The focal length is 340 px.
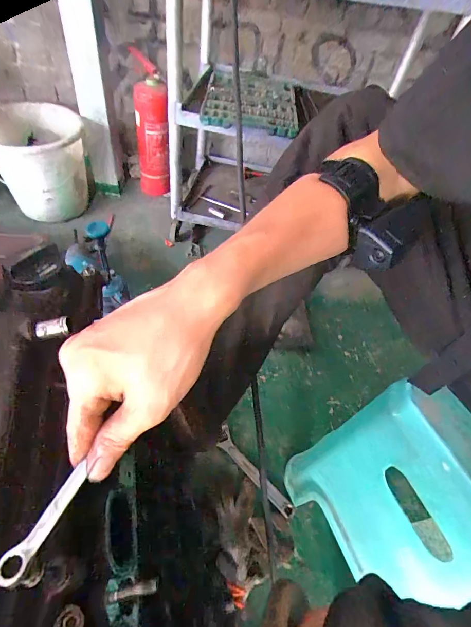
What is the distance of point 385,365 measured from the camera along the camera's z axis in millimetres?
1069

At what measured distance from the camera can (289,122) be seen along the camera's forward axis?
1.034m

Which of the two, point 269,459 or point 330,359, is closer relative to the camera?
point 269,459

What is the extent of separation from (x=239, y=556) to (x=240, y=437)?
25.0cm

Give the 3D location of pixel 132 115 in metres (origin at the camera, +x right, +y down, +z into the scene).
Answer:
(-0.403, -0.779, 1.333)

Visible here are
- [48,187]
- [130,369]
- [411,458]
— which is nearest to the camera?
[130,369]

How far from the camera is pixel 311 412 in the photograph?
3.078ft

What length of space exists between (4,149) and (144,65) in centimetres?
61.1

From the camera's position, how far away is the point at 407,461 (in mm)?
468

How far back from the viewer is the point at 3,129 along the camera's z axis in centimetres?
124.4

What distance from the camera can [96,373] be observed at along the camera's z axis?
0.588 feet

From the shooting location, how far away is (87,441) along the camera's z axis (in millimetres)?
199

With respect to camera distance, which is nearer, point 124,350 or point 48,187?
point 124,350

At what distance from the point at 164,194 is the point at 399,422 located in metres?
1.439

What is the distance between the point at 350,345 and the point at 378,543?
626 mm

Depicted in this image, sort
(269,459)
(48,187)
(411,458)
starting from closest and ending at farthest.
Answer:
1. (411,458)
2. (269,459)
3. (48,187)

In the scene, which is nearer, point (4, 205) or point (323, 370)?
point (323, 370)

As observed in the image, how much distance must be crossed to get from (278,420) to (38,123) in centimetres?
131.6

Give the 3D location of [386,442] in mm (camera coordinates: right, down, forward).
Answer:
(218, 187, 497)

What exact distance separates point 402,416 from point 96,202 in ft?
4.357

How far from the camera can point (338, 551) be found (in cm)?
71.3

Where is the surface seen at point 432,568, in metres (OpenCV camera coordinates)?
(0.257, 0.333, 0.450)

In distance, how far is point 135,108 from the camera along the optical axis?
131.0cm
